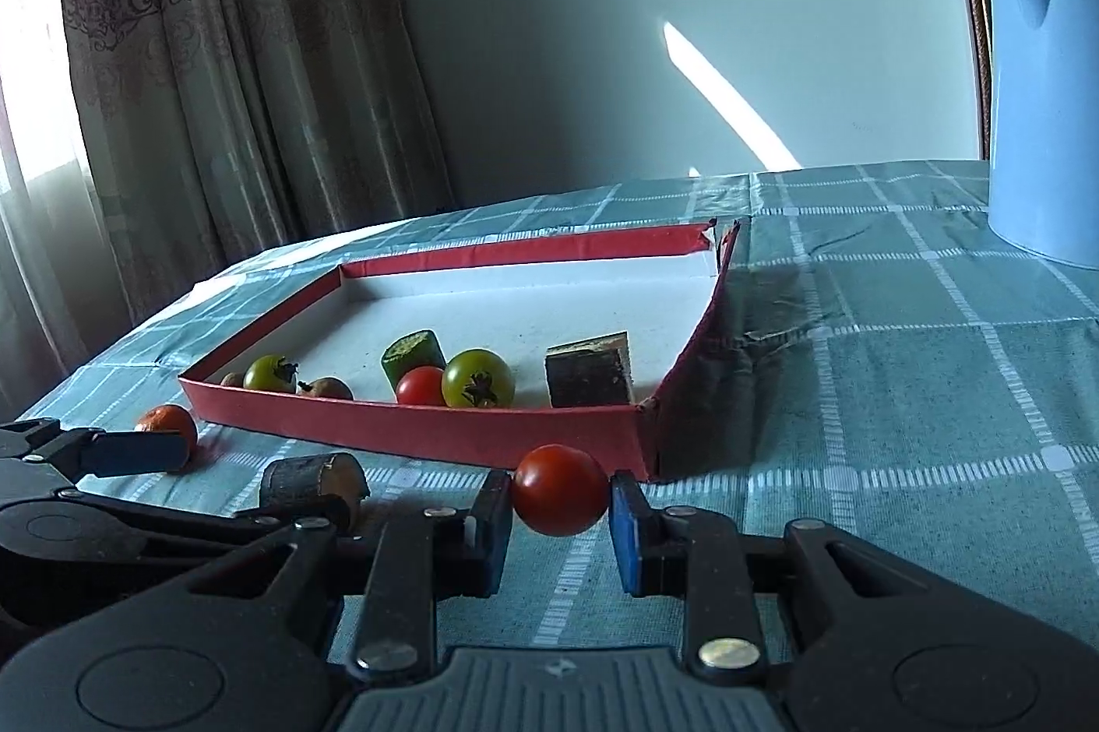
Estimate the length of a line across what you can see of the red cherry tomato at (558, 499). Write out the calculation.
Physical size ~ 2.1 cm
Edge pixels: (546, 535), (575, 449)
Size in pixels = sqrt((575 - 546)**2 + (535 - 449)**2) = 91 px
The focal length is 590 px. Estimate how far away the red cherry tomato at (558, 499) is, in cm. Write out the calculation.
Distance from the camera = focal length * physical size / size in pixels = 590 * 2.1 / 91 = 13.6 cm
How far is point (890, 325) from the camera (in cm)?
26.3
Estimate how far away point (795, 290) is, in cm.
32.2
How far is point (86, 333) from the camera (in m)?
0.80
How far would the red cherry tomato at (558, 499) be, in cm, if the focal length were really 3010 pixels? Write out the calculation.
Distance from the camera = focal length * physical size / size in pixels = 3010 * 2.1 / 91 = 69.5 cm
